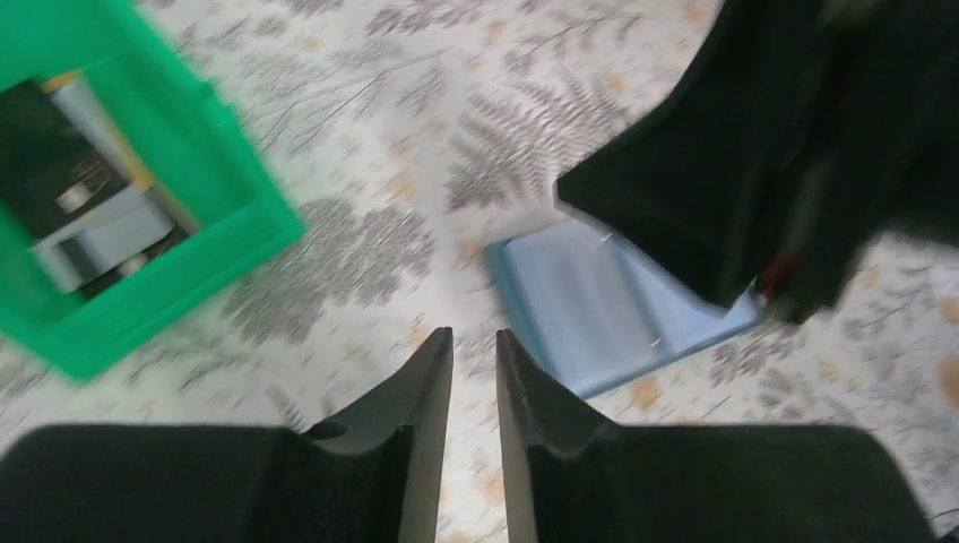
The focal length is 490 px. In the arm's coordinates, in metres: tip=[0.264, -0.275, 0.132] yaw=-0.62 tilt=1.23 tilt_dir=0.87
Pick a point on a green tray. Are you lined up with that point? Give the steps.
Green tray: pixel (65, 36)
Going straight down, the gripper lands at: (430, 388)
Offset right in the image ~ -0.209 m
Offset up in the image ~ 0.181 m
Image right, in the arm's axes = (cos(yaw), sin(yaw)) = (cos(-0.62), sin(-0.62)) = (0.814, -0.581)
Image up, in the arm's axes = (-sin(yaw), cos(yaw)) = (0.581, 0.814)
Move = offset right * image right + offset up * image up = -0.209 * (0.814, -0.581) + 0.181 * (0.581, 0.814) = (-0.065, 0.269) m
Goal = tip + move = (0.264, -0.275) + (-0.065, 0.269) = (0.199, -0.006) m
Length of the move = sqrt((-0.065)**2 + 0.269**2) = 0.277 m
Lined up (within 0.02 m)? 0.277 >= 0.02, so no
